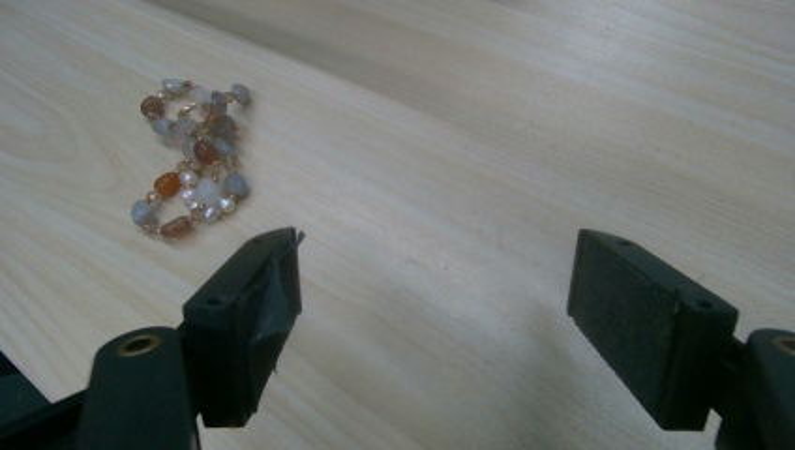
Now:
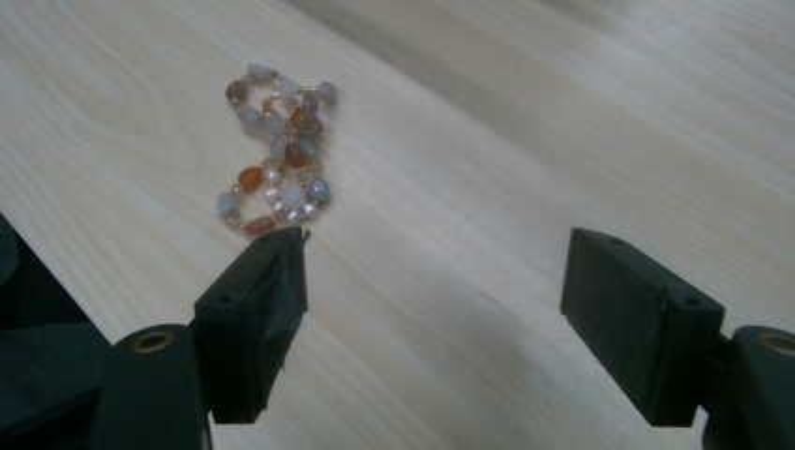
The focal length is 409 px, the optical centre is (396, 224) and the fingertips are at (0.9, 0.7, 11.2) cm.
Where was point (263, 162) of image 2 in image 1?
[177, 166]
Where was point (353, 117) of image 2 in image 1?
[269, 114]
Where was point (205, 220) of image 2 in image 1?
[124, 232]
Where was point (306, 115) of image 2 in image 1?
[216, 114]
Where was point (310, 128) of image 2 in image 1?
[222, 127]
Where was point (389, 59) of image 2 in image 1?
[302, 59]
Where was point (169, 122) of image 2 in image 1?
[87, 144]
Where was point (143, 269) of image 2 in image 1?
[56, 288]
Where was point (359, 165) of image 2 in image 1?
[276, 157]
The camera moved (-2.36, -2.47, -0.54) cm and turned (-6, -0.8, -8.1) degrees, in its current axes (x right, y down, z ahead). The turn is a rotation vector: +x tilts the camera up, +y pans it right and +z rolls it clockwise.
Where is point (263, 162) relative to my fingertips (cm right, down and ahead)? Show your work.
In image 1: (177, 166)
Lens distortion: small
With the camera's turn undone = (177, 166) rotated by (6, 0.8, 8.1) degrees = (193, 91)
Shift in y = 91 - 162 = -71 px
Pixels from centre = 91 - 224 = -133 px
Depth = (focal length * move down - pixels from centre * move ahead) / shift = (409 * (-2.47) - (-133) * (-0.54)) / (-71) = (-1010.23 - 71.82) / (-71) = -1082.05 / (-71) = 15.2 cm
Right of the camera = (x - centre x) * depth / focal length = (263 - 396) * 15.2 / 409 = -4.9 cm
Down from the camera = (y - centre y) * depth / focal length = (162 - 224) * 15.2 / 409 = -2.3 cm
Offset = (right, down, depth) - fingertips = (-4.9, -2.3, 15.2) - (0.9, 0.7, 11.2) = (-5.8, -3.0, 4.0) cm
Would the fingertips close on that exact spot? no
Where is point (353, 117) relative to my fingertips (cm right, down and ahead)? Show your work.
In image 1: (269, 114)
Lens distortion: small
With the camera's turn undone = (269, 114) rotated by (6, 0.8, 8.1) degrees = (291, 50)
Shift in y = 50 - 117 = -67 px
Pixels from centre = 50 - 224 = -174 px
Depth = (focal length * move down - pixels from centre * move ahead) / shift = (409 * (-2.47) - (-174) * (-0.54)) / (-67) = (-1010.23 - 93.96) / (-67) = -1104.19 / (-67) = 16.5 cm
Right of the camera = (x - centre x) * depth / focal length = (353 - 396) * 16.5 / 409 = -1.7 cm
Down from the camera = (y - centre y) * depth / focal length = (117 - 224) * 16.5 / 409 = -4.3 cm
Offset = (right, down, depth) - fingertips = (-1.7, -4.3, 16.5) - (0.9, 0.7, 11.2) = (-2.6, -5.0, 5.3) cm
Would the fingertips close on that exact spot? no
